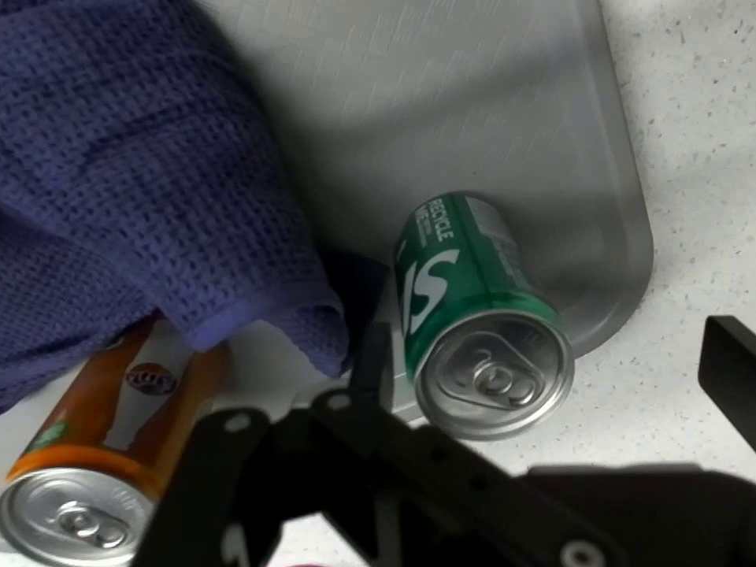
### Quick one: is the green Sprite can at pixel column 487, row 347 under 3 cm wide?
no

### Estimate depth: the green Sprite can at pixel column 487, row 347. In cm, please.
18.6 cm

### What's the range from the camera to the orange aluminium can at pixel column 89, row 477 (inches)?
7.7 in

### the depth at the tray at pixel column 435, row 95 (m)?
0.247 m

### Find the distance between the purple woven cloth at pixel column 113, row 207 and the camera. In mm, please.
170 mm

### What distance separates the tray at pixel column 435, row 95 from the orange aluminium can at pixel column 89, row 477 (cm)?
19.4 cm

